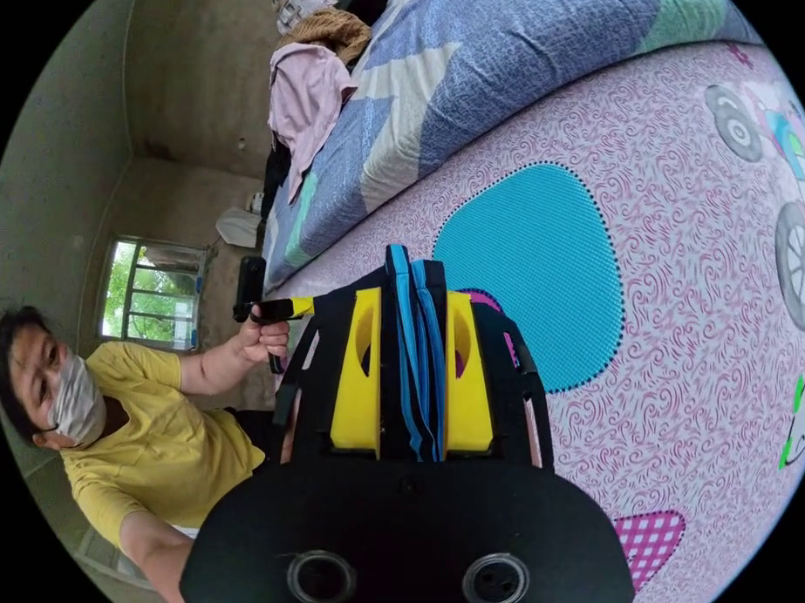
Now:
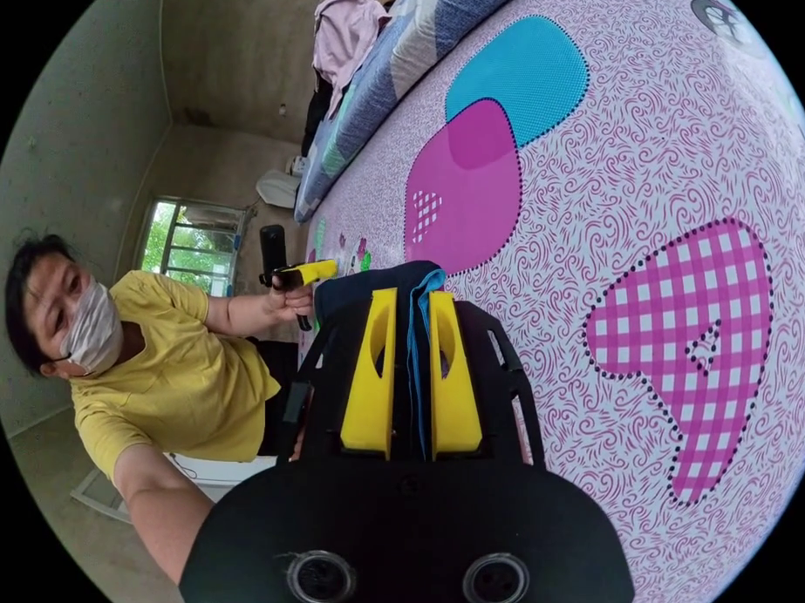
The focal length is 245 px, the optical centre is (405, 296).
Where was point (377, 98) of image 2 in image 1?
[344, 214]
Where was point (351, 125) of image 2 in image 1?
[316, 234]
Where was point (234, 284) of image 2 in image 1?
[198, 328]
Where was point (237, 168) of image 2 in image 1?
[197, 205]
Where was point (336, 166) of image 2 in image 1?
[300, 261]
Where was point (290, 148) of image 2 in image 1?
[250, 184]
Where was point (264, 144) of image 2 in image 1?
[224, 179]
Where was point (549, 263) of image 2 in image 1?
hidden
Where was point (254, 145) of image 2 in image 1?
[213, 180]
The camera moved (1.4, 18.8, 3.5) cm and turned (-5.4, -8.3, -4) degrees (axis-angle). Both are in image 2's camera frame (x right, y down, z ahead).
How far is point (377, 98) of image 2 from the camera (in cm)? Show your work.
Match in image 1: (344, 214)
Lens distortion: too large to triangulate
Depth ≈ 37.8 cm
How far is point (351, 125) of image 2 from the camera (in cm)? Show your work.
Match in image 1: (316, 234)
Lens distortion: too large to triangulate
Depth ≈ 46.1 cm
